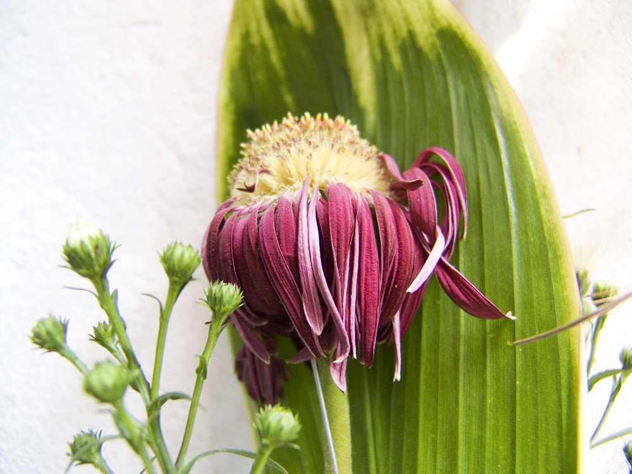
As seen in the photo, which lies farther from the camera: the yellow flower center or the green flower bud at (x=88, y=250)?
A. the green flower bud B. the yellow flower center
B. the yellow flower center
I'm trying to tell which is farther from the camera, the spot at (x=248, y=70) or the flower stem at (x=200, y=383).
A. the spot at (x=248, y=70) B. the flower stem at (x=200, y=383)
A. the spot at (x=248, y=70)
The spot at (x=368, y=245) is it farther from camera than the spot at (x=579, y=102)?
A. Yes B. No
B. No
